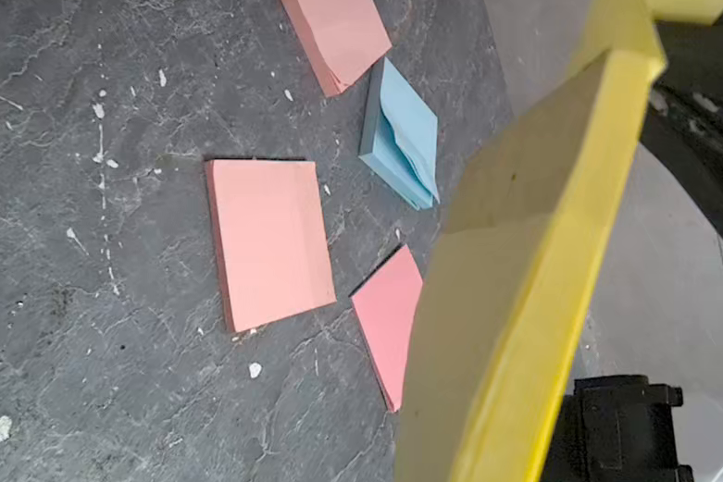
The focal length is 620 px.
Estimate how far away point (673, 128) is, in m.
0.120
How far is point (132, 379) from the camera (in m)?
0.238
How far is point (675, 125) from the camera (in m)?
0.119
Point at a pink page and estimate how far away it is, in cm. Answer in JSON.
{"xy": [273, 263], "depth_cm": 31.0}
